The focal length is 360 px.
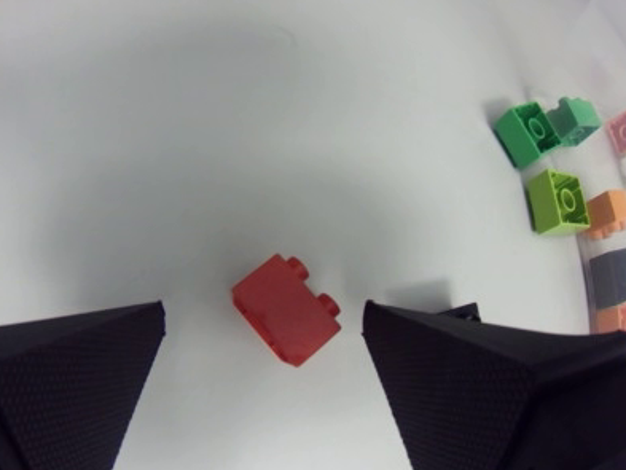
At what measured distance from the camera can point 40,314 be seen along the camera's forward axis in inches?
4.57

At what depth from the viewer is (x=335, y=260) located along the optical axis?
15.0 cm

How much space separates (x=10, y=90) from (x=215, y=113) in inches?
5.03

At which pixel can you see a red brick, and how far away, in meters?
(287, 308), 0.108 meters

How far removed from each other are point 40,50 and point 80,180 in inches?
4.14

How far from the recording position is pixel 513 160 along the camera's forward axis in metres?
0.191

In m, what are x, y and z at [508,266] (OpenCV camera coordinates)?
(0.102, 0.017, 0.169)

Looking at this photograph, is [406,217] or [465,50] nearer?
[406,217]

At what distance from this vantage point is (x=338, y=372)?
0.450 ft

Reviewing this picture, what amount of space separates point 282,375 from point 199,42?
171 millimetres

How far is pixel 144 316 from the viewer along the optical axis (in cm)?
9.1

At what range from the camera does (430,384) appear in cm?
7.1

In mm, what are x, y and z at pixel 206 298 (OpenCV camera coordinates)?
(-41, 25, 135)

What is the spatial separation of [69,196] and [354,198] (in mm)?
128

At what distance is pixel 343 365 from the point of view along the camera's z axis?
13.8 cm

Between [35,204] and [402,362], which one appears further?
[35,204]

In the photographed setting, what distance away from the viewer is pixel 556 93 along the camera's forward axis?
230 millimetres

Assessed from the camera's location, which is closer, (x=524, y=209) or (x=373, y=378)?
(x=373, y=378)
